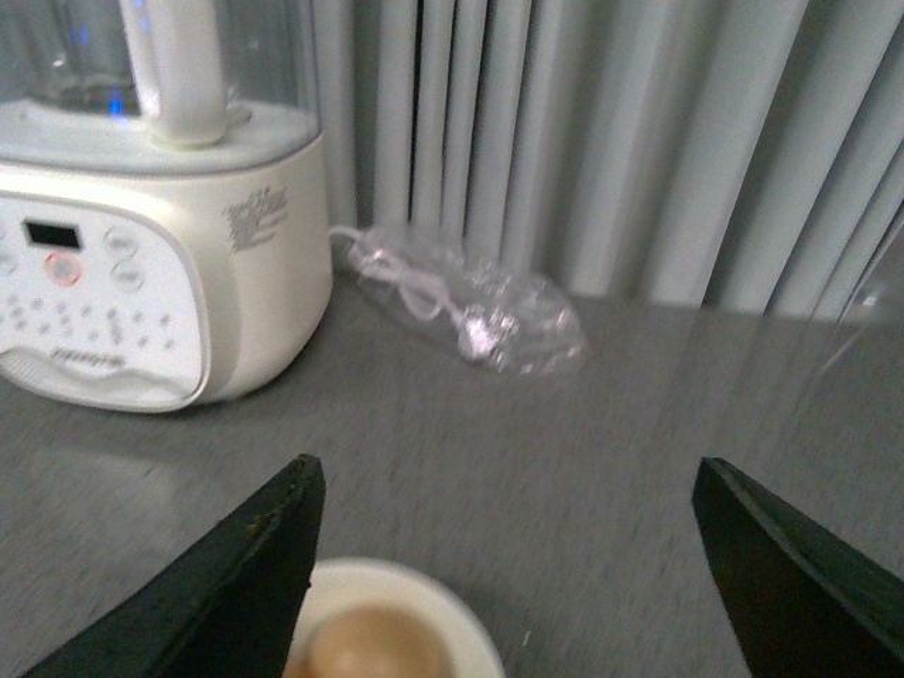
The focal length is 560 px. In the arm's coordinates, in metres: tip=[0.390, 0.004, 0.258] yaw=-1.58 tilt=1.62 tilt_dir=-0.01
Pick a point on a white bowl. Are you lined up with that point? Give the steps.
White bowl: at (343, 582)
Spot straight below the gripper: below the image
Offset right in the image ≈ -0.046 m
Offset up in the image ≈ 0.085 m
Image right, in the arm's axes = (cos(yaw), sin(yaw)) = (cos(-1.58), sin(-1.58)) = (-0.009, -1.000)
Image up, in the arm's axes = (-sin(yaw), cos(yaw)) = (1.000, -0.009)
Move = offset right * image right + offset up * image up = -0.046 * (-0.009, -1.000) + 0.085 * (1.000, -0.009) = (0.085, 0.045) m
Target = tip + move = (0.390, 0.004) + (0.085, 0.045) = (0.475, 0.049) m
Length of the move = sqrt(0.085^2 + 0.045^2) = 0.096 m
Lined up (within 0.02 m)? 0.096 >= 0.02, so no
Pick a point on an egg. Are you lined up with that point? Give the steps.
Egg: at (365, 641)
Spot straight below the gripper: below the image
Offset right in the image ≈ -0.034 m
Offset up in the image ≈ 0.060 m
Image right, in the arm's axes = (cos(yaw), sin(yaw)) = (cos(-1.58), sin(-1.58)) = (-0.009, -1.000)
Image up, in the arm's axes = (-sin(yaw), cos(yaw)) = (1.000, -0.009)
Move = offset right * image right + offset up * image up = -0.034 * (-0.009, -1.000) + 0.060 * (1.000, -0.009) = (0.060, 0.033) m
Target = tip + move = (0.390, 0.004) + (0.060, 0.033) = (0.450, 0.037) m
Length of the move = sqrt(0.060^2 + 0.033^2) = 0.068 m
Lined up (within 0.02 m)? 0.068 >= 0.02, so no
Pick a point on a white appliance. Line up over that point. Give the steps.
White appliance: at (167, 278)
Spot straight below the gripper: below the image
Offset right in the image ≈ -0.161 m
Offset up in the image ≈ 0.210 m
Image right, in the arm's axes = (cos(yaw), sin(yaw)) = (cos(-1.58), sin(-1.58)) = (-0.009, -1.000)
Image up, in the arm's axes = (-sin(yaw), cos(yaw)) = (1.000, -0.009)
Move = offset right * image right + offset up * image up = -0.161 * (-0.009, -1.000) + 0.210 * (1.000, -0.009) = (0.211, 0.159) m
Target = tip + move = (0.390, 0.004) + (0.211, 0.159) = (0.601, 0.163) m
Length of the move = sqrt(0.211^2 + 0.159^2) = 0.264 m
Lined up already (within 0.02 m)? 0.264 >= 0.02, so no
